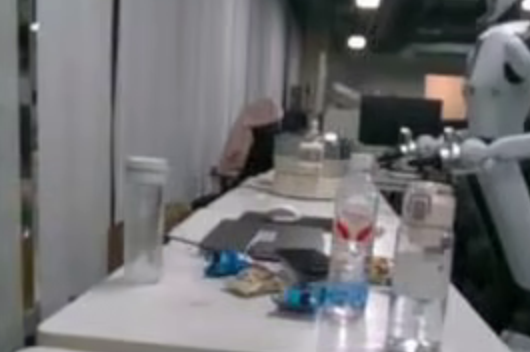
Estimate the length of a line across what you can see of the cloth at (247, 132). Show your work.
Actual size ≈ 69.7 cm
Opposite edges: (219, 173), (271, 100)
Apparent size = √((271 - 219)² + (173 - 100)²) = 90 px
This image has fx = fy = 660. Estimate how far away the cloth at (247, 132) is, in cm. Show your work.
Depth = focal length · actual size / apparent size = 660 · 69.7 / 90 = 511.1 cm
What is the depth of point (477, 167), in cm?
207.6
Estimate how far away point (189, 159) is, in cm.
479.0
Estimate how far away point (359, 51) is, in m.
6.407
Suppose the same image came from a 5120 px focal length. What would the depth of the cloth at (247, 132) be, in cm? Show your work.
Depth = focal length · actual size / apparent size = 5120 · 69.7 / 90 = 3965.2 cm
